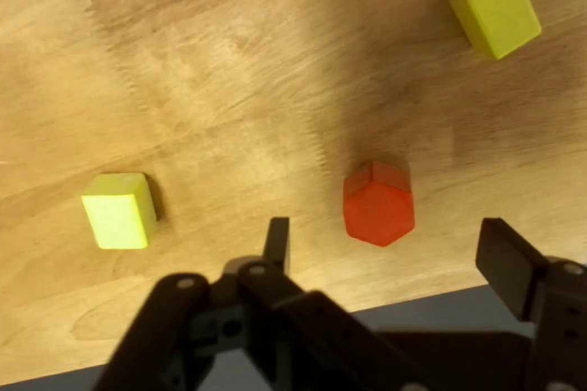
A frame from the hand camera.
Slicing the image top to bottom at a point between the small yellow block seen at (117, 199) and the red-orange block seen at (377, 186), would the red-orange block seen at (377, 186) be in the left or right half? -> right
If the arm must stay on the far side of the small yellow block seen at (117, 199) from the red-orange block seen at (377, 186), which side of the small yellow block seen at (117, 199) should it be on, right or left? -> left
